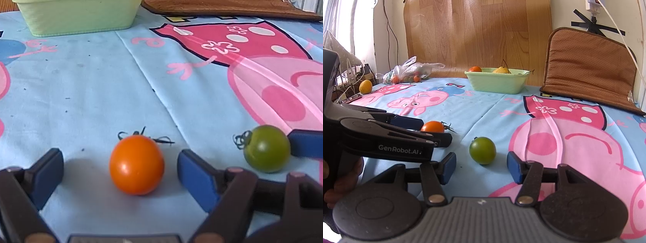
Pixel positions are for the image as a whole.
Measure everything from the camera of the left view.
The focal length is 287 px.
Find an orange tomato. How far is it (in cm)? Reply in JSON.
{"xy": [136, 165], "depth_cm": 13.4}
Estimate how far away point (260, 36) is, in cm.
35.2
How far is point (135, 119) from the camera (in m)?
0.197
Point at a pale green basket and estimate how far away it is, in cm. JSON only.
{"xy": [78, 8], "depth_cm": 31.8}
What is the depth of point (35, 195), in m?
0.105
